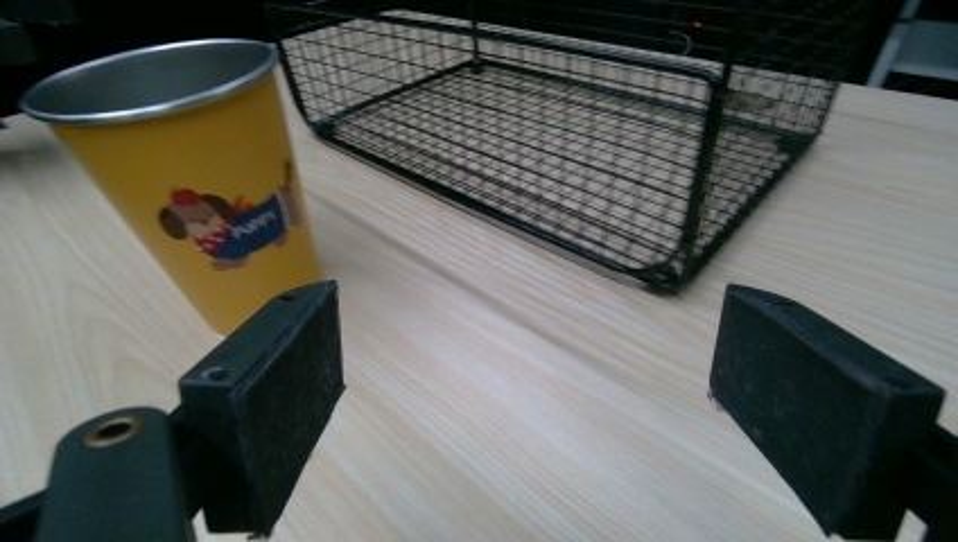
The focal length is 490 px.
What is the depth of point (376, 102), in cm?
44.1
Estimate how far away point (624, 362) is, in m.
0.206
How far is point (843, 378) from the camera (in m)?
0.066
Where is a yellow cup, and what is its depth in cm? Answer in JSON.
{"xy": [163, 114], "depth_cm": 15.3}
